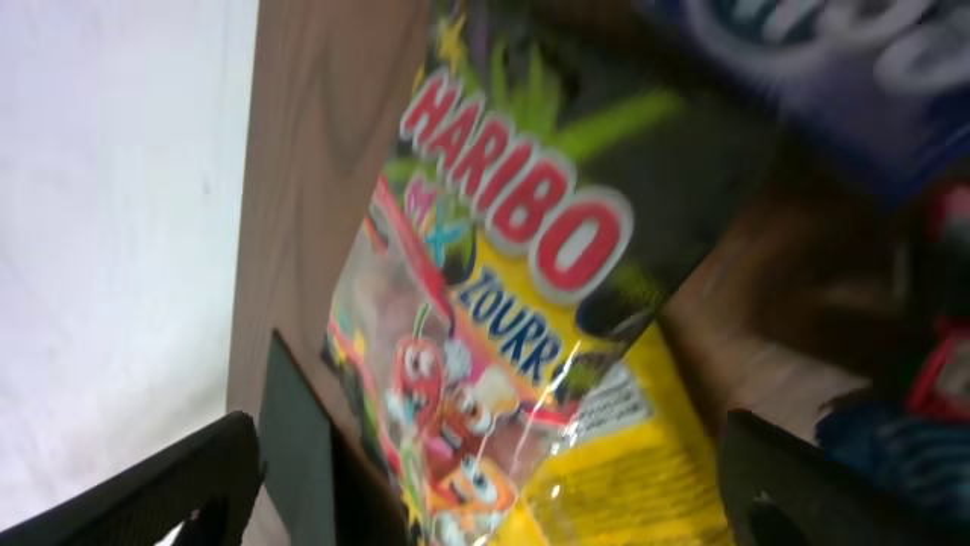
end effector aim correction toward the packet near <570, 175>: 1.9 centimeters to the right, then 4.6 centimeters up
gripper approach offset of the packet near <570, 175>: 3.3 centimeters
